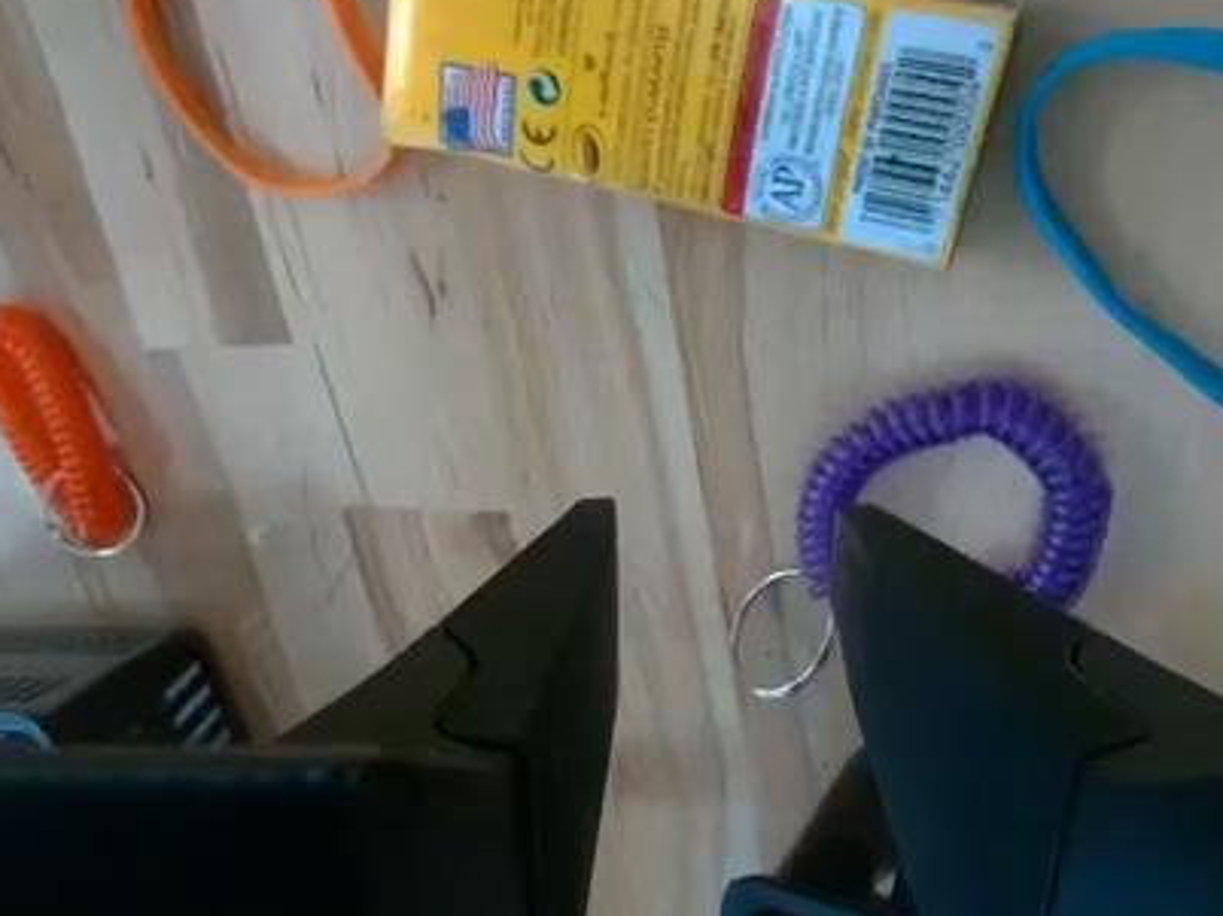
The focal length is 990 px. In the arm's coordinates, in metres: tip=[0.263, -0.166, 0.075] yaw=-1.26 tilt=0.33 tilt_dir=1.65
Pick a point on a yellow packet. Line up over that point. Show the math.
Yellow packet: pixel (698, 92)
Where the gripper would land: (815, 396)
Error right in the picture: about -0.016 m
Error up in the picture: about 0.050 m
Picture right, in the arm's axes = (cos(yaw), sin(yaw)) = (cos(-1.26), sin(-1.26)) = (0.306, -0.952)
Picture up, in the arm's axes = (-sin(yaw), cos(yaw)) = (0.952, 0.306)
Move = error right * picture right + error up * picture up = -0.016 * (0.306, -0.952) + 0.050 * (0.952, 0.306) = (0.043, 0.031) m
Target = tip + move = (0.263, -0.166) + (0.043, 0.031) = (0.306, -0.135) m
Length of the move = sqrt(0.043^2 + 0.031^2) = 0.053 m
Already lined up (within 0.02 m)? 0.053 >= 0.02, so no
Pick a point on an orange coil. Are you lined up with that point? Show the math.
Orange coil: pixel (62, 427)
Where the gripper would land: (815, 396)
Error right in the picture: about -0.180 m
Error up in the picture: about -0.024 m
Picture right, in the arm's axes = (cos(yaw), sin(yaw)) = (cos(-1.26), sin(-1.26)) = (0.306, -0.952)
Picture up, in the arm's axes = (-sin(yaw), cos(yaw)) = (0.952, 0.306)
Move = error right * picture right + error up * picture up = -0.180 * (0.306, -0.952) + (-0.024) * (0.952, 0.306) = (-0.078, 0.164) m
Target = tip + move = (0.263, -0.166) + (-0.078, 0.164) = (0.185, -0.002) m
Length of the move = sqrt((-0.078)^2 + 0.164^2) = 0.182 m
Lined up (within 0.02 m)? 0.182 >= 0.02, so no
